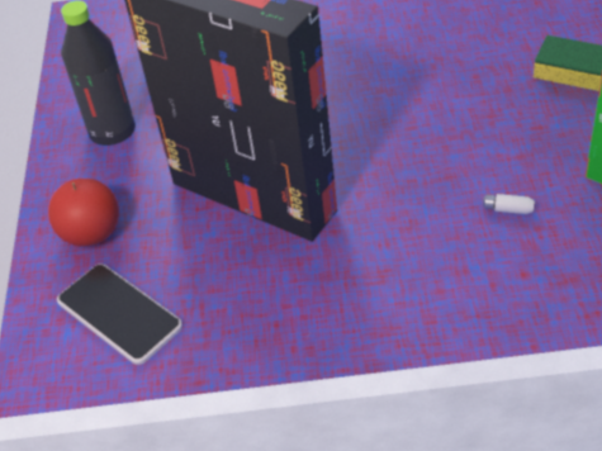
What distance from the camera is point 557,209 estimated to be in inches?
43.84

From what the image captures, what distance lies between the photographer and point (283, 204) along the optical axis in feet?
3.591

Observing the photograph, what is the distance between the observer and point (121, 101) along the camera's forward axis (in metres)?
1.226

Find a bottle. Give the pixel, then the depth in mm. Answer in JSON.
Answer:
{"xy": [95, 77], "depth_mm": 1179}

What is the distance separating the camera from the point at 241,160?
1081 millimetres

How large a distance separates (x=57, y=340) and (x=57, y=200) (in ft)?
0.522

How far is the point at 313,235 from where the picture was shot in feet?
3.636

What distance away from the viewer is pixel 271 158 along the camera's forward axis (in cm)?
104.7

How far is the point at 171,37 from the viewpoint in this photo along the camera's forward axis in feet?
3.282

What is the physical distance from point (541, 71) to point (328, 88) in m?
0.274

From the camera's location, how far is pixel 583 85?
1.244 m

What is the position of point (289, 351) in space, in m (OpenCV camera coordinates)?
(-0.012, 0.131, 1.015)

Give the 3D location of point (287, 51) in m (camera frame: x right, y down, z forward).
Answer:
(-0.013, -0.163, 0.917)

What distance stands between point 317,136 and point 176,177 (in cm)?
23.1

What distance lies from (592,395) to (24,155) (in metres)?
1.727

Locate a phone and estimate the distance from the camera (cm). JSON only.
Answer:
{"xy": [119, 313], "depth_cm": 105.9}
